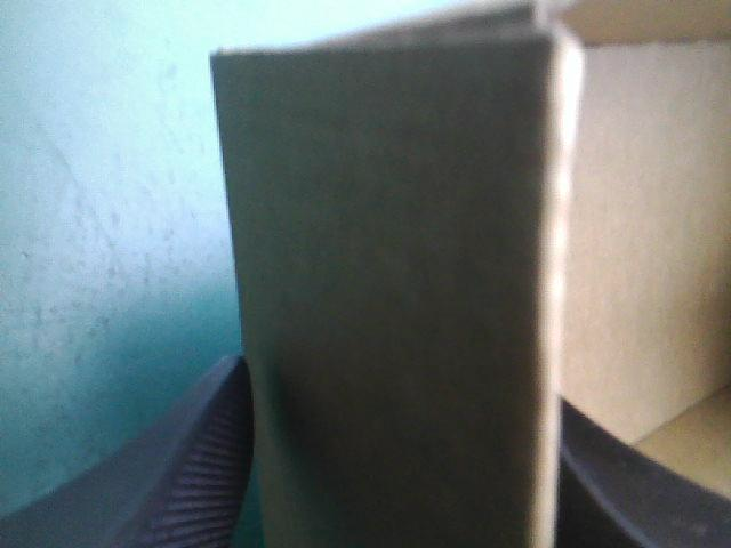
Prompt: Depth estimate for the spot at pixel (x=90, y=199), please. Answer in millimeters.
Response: Approx. 314 mm.

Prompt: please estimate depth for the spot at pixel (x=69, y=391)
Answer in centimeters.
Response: Approx. 28.9 cm.

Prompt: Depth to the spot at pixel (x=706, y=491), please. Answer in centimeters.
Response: Approx. 6.9 cm.

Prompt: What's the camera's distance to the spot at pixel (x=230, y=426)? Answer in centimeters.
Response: Approx. 10.0 cm.

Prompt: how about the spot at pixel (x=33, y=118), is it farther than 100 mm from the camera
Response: Yes.

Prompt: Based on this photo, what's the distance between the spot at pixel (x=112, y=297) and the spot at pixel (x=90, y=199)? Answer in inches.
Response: Approx. 2.2 in.

